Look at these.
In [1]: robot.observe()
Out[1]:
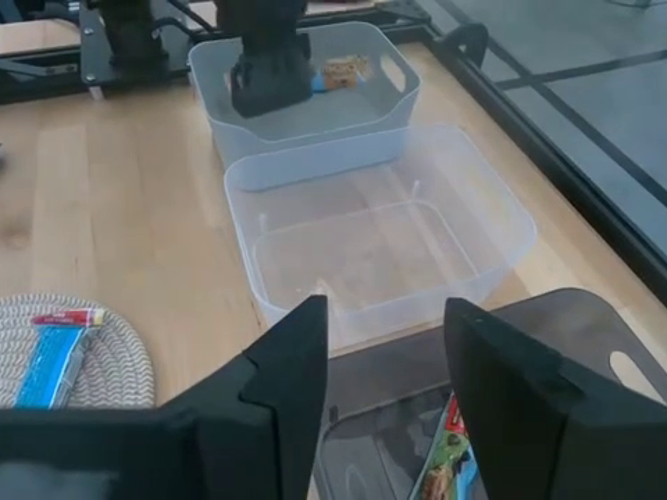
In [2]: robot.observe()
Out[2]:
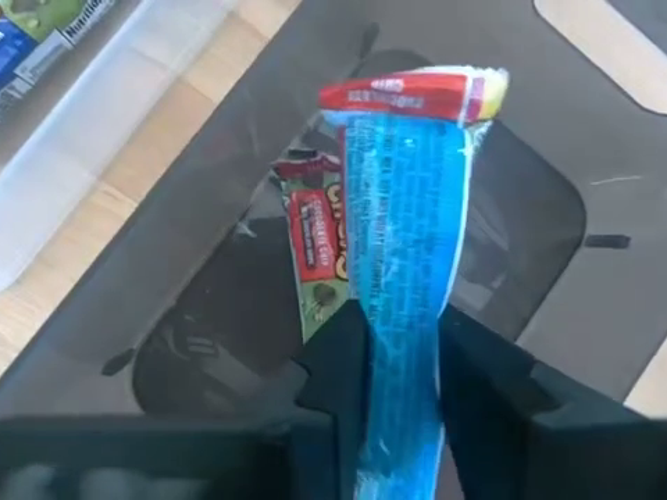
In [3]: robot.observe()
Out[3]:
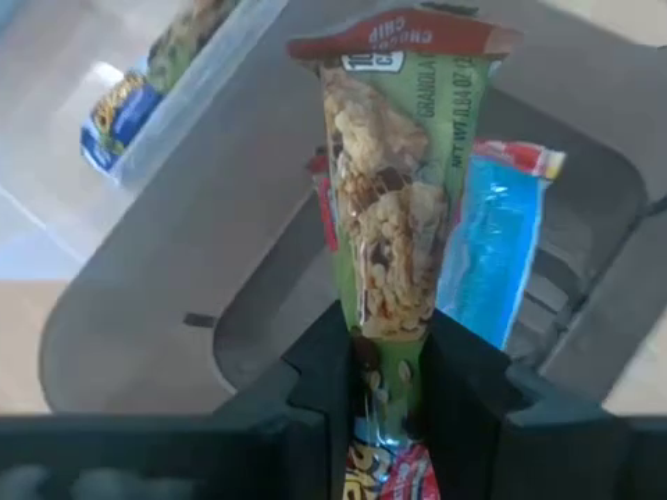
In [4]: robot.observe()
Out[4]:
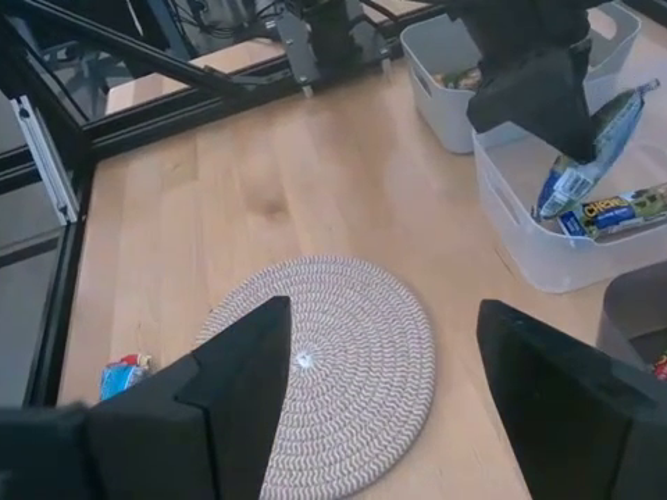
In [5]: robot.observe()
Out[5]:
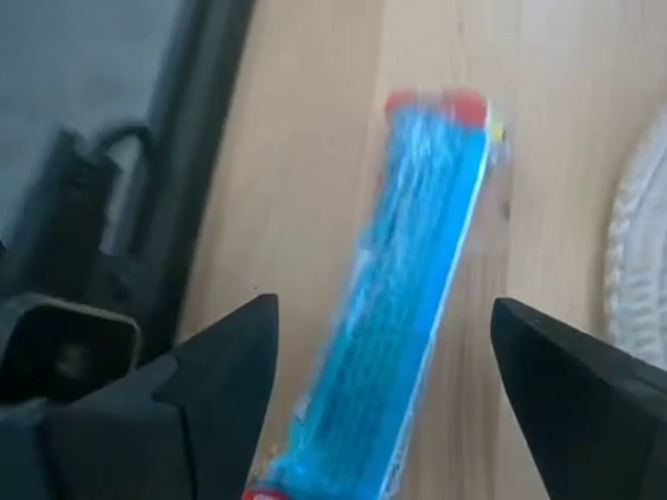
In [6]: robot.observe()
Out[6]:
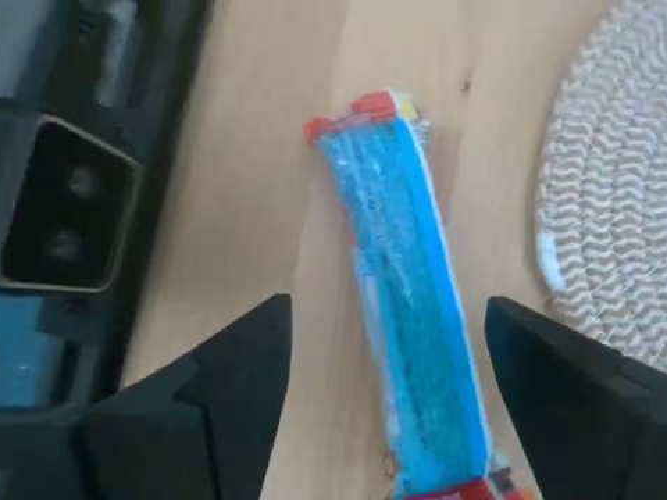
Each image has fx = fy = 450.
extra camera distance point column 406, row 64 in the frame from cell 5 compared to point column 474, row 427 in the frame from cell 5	32 millimetres.
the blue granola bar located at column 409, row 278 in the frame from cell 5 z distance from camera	104 millimetres.
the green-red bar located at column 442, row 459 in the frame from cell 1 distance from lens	257 millimetres.
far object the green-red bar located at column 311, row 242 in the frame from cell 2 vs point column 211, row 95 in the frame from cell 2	Point column 211, row 95 in the frame from cell 2.
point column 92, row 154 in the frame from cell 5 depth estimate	110 millimetres.
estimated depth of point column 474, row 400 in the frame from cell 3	66 millimetres.
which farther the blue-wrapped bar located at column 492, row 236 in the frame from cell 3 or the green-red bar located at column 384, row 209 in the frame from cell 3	The blue-wrapped bar.
